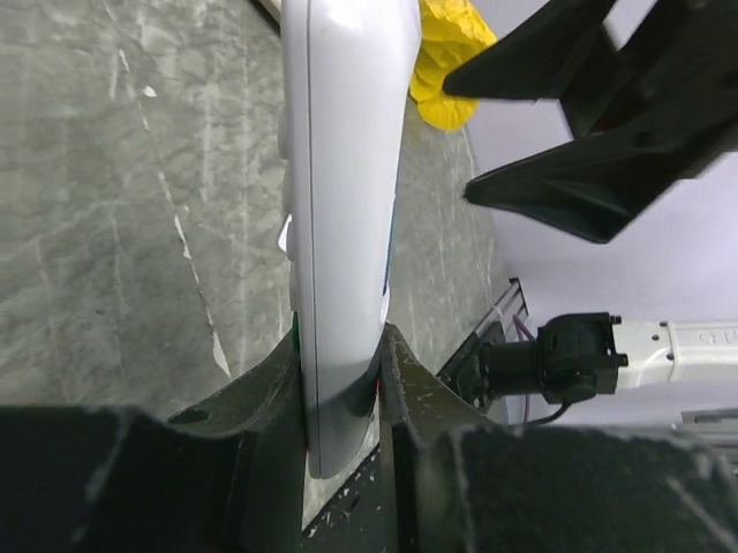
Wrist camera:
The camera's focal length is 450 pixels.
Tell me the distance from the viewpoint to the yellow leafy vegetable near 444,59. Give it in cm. Around 51.1 cm.
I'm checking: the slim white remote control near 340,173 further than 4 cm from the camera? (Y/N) Y.
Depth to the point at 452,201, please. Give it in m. Around 0.590 m.
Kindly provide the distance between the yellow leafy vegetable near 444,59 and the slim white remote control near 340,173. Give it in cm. Around 49.7 cm.
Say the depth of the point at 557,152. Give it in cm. Around 20.4 cm.
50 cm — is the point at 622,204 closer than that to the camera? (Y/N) Y.
